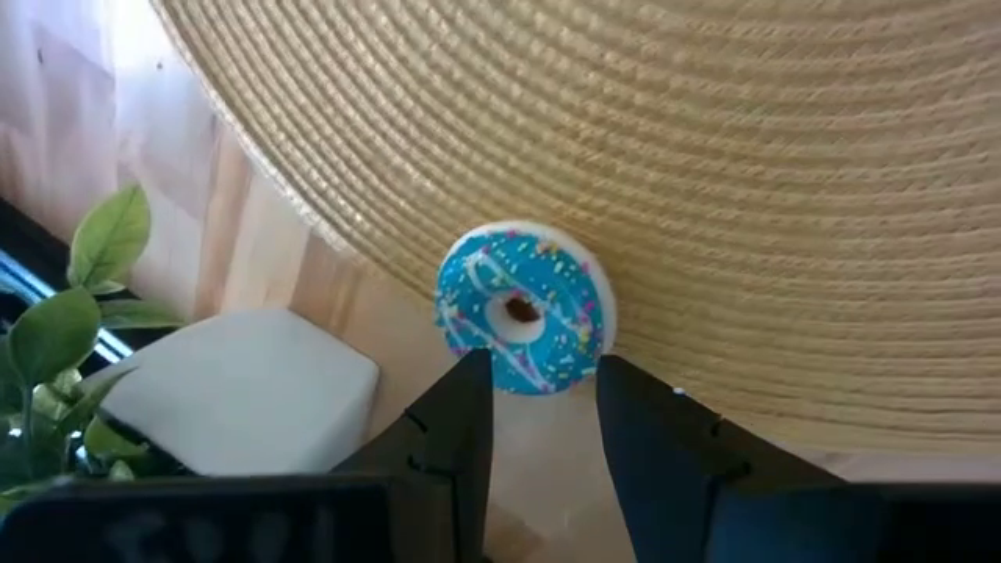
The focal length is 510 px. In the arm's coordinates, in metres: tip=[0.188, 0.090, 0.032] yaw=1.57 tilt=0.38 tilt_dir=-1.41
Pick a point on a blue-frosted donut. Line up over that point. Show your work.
Blue-frosted donut: pixel (520, 307)
Going straight down, the gripper lands at: (569, 345)
Gap right in the image ≈ -0.014 m
Gap up in the image ≈ 0.005 m
Image right, in the arm's axes = (cos(yaw), sin(yaw)) = (cos(1.57), sin(1.57)) = (0.001, 1.000)
Image up, in the arm's axes = (-sin(yaw), cos(yaw)) = (-1.000, 0.001)
Move = gap right * image right + gap up * image up = -0.014 * (0.001, 1.000) + 0.005 * (-1.000, 0.001) = (-0.005, -0.014) m
Goal = tip + move = (0.188, 0.090) + (-0.005, -0.014) = (0.183, 0.076) m
Distance to move = sqrt((-0.005)^2 + (-0.014)^2) = 0.015 m
Lined up to begin with (within 0.02 m)? 0.015 < 0.02, so yes
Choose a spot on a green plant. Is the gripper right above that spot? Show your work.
Green plant: pixel (60, 335)
Going straight down, the gripper lands at: (569, 345)
Gap right in the image ≈ -0.116 m
Gap up in the image ≈ 0.003 m
Image right, in the arm's axes = (cos(yaw), sin(yaw)) = (cos(1.57), sin(1.57)) = (0.001, 1.000)
Image up, in the arm's axes = (-sin(yaw), cos(yaw)) = (-1.000, 0.001)
Move = gap right * image right + gap up * image up = -0.116 * (0.001, 1.000) + 0.003 * (-1.000, 0.001) = (-0.003, -0.116) m
Goal = tip + move = (0.188, 0.090) + (-0.003, -0.116) = (0.185, -0.026) m
Distance to move = sqrt((-0.003)^2 + (-0.116)^2) = 0.116 m
Lined up (within 0.02 m)? 0.116 >= 0.02, so no
